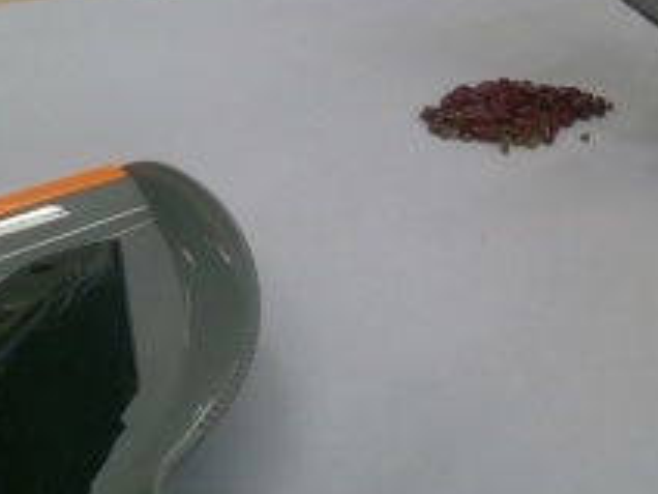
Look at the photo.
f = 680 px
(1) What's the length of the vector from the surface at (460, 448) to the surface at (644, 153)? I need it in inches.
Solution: 8.8
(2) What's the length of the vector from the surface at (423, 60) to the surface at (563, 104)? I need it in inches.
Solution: 3.4
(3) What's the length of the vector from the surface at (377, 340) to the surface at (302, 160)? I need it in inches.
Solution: 4.2
